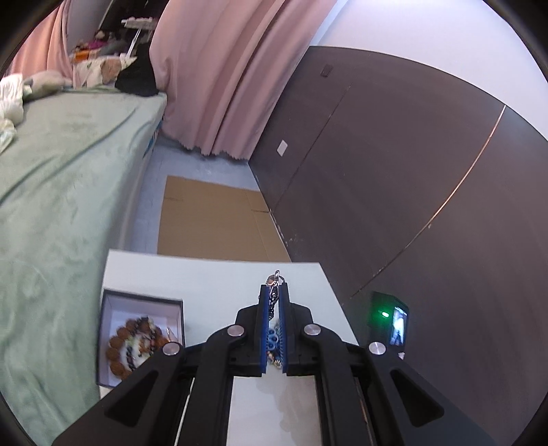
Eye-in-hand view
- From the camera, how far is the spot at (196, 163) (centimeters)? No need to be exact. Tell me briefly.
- 145 cm or so.
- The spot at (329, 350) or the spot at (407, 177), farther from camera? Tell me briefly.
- The spot at (407, 177) is farther.
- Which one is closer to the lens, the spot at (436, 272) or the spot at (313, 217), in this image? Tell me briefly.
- The spot at (436, 272) is in front.
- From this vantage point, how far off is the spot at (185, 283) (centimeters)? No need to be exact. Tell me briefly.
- Depth: 31 cm.
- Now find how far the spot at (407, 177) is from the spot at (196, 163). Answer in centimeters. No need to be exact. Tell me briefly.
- Around 139 cm, point to point.
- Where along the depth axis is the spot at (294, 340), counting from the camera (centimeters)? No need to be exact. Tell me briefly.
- Depth: 7 cm.
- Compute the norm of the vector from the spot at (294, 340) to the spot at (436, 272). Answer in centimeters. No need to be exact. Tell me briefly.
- 67 cm or so.
